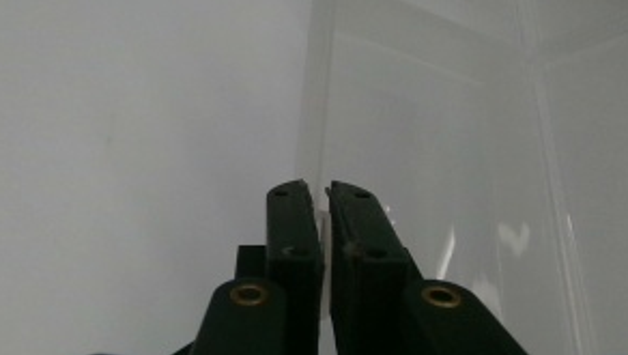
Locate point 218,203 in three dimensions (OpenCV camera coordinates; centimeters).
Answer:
(-3.7, 1.0, 17.6)

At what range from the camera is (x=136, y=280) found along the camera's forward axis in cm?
15.4

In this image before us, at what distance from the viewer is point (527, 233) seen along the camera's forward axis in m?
0.142

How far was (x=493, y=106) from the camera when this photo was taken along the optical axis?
0.168 meters

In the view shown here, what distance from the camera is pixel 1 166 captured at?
162mm

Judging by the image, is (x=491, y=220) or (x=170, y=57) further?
(x=170, y=57)

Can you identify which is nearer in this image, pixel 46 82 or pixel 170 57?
pixel 46 82

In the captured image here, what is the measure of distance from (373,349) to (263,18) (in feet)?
0.650

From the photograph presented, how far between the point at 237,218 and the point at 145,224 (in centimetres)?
3.4

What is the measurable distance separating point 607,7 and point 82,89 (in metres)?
0.182

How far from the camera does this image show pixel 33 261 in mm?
149

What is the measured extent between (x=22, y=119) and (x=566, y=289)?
19.3 cm

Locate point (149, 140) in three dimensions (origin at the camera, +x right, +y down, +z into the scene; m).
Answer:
(-0.066, -0.015, 0.182)

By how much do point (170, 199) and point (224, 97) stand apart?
5.3cm

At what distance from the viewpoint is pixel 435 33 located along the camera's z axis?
0.176 metres

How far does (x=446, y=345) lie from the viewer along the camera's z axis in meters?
0.050

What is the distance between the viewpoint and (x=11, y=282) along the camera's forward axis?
0.472 feet

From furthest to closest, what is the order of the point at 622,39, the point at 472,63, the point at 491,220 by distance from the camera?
the point at 472,63
the point at 491,220
the point at 622,39

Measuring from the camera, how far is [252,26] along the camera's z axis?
0.225m

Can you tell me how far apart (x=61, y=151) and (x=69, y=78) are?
0.119 ft

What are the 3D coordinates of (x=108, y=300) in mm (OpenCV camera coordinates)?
(-68, 41, 149)

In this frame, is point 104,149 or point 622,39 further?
point 104,149

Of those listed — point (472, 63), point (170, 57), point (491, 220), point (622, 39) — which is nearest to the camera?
point (622, 39)
